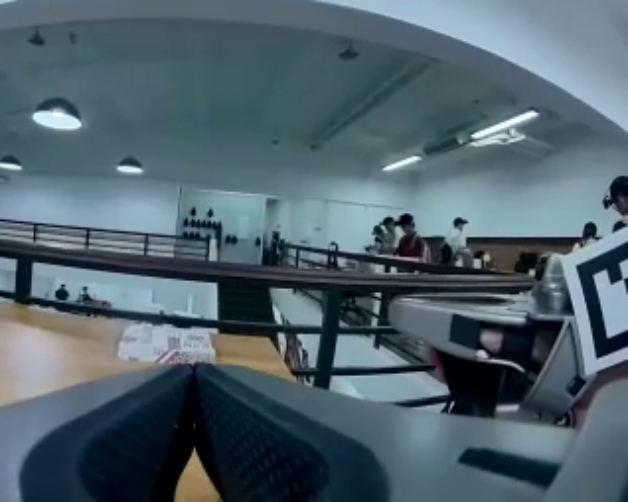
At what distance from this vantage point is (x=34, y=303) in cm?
87.6

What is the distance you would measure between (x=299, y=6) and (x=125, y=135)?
18.710 ft

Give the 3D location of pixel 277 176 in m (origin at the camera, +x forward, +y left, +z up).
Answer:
(6.536, 0.753, 1.635)

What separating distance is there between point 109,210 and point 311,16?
607.0 centimetres

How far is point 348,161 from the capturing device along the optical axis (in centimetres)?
708.4

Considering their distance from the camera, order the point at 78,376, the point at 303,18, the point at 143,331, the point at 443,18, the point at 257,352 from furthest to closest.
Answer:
the point at 443,18 > the point at 303,18 > the point at 257,352 > the point at 143,331 > the point at 78,376

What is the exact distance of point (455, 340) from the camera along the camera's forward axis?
20.6 cm

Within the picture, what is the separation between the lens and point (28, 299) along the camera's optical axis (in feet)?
2.825

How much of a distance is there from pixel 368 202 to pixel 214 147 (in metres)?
3.787

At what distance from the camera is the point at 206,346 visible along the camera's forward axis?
77.6 cm

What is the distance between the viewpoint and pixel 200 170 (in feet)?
19.463

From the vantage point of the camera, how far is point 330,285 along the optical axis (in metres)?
1.286

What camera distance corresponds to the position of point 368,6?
52.72 inches

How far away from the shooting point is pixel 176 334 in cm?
79.9

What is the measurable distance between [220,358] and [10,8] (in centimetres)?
199.3

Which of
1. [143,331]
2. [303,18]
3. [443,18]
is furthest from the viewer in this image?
[443,18]

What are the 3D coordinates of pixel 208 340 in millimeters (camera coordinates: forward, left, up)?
(817, 290, -268)

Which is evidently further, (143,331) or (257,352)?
(257,352)

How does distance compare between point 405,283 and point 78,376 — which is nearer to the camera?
point 78,376

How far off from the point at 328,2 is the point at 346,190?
19.234 feet

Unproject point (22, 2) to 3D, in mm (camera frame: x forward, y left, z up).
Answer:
(701, 1327, 1282)

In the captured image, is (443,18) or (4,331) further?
(443,18)

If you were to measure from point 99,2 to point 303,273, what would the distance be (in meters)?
1.671
